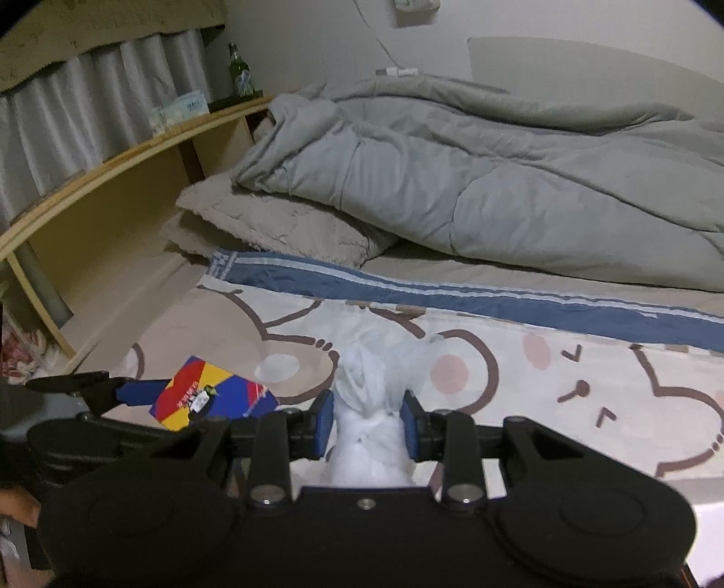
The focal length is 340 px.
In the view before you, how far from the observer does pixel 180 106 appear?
694 millimetres

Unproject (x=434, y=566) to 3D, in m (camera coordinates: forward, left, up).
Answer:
(0.039, -0.010, -0.037)

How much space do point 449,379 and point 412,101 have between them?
605mm

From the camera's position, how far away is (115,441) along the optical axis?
11.0 cm

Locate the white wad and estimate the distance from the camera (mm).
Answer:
(369,407), 125 mm

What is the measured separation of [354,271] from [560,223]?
339mm

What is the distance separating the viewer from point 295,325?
0.47m

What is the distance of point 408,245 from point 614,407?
467mm

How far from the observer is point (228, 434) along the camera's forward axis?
8.2 centimetres

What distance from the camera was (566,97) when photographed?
2.231ft

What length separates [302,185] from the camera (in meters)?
0.53

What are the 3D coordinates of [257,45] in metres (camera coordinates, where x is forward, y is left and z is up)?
(0.905, 0.420, 1.003)

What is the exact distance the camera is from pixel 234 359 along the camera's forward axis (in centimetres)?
44.1

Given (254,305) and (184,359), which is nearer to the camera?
(184,359)

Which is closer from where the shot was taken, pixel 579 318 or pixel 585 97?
pixel 579 318

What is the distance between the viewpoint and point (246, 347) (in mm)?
456

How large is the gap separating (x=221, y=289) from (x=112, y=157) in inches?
26.77
